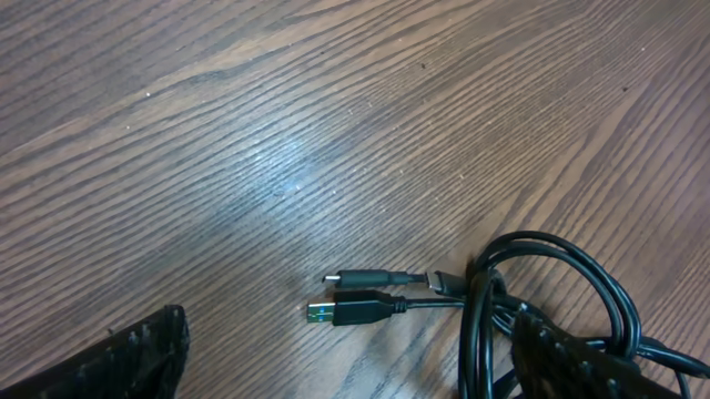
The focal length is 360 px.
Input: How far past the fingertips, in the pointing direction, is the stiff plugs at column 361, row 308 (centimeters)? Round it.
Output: 6cm or so.
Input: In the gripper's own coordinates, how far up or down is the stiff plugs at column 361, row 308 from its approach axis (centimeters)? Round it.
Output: You'd move 5cm down.
